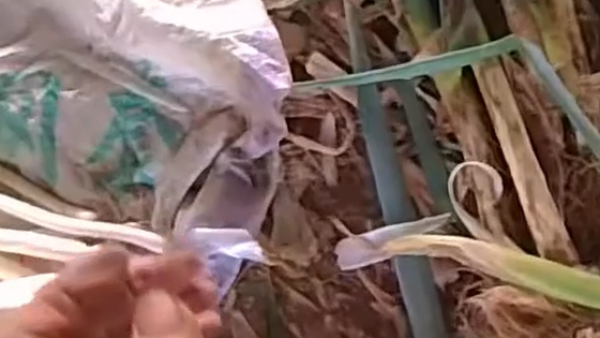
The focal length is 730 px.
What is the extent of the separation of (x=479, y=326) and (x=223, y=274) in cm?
25.9

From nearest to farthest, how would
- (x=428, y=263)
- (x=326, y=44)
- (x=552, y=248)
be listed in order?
(x=552, y=248) → (x=428, y=263) → (x=326, y=44)

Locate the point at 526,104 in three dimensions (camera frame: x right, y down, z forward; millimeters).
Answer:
(209, -59, 653)

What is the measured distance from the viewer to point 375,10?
726 mm

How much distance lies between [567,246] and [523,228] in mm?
46

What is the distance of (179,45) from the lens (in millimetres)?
709

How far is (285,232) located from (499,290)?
0.753 feet

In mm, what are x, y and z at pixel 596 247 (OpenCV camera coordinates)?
(266, 71, 631)

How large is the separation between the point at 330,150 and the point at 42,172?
29.8cm

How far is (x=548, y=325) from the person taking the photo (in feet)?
2.035

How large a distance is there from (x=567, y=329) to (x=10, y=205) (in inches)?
22.32

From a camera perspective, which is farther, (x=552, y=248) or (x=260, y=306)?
(x=260, y=306)

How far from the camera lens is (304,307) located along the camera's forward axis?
0.733 metres

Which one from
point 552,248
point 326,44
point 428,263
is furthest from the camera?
point 326,44

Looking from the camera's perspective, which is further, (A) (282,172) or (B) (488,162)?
(A) (282,172)

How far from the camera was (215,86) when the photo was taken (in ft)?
2.447

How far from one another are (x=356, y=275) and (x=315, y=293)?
0.045 metres

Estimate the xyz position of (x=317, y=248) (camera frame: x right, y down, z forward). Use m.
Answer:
(0.019, 0.081, 0.744)

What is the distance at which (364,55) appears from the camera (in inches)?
28.55

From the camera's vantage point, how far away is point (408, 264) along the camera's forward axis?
0.687m

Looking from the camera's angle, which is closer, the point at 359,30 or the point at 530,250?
the point at 530,250

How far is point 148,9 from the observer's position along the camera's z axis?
0.714 meters

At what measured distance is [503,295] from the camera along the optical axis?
62.6cm
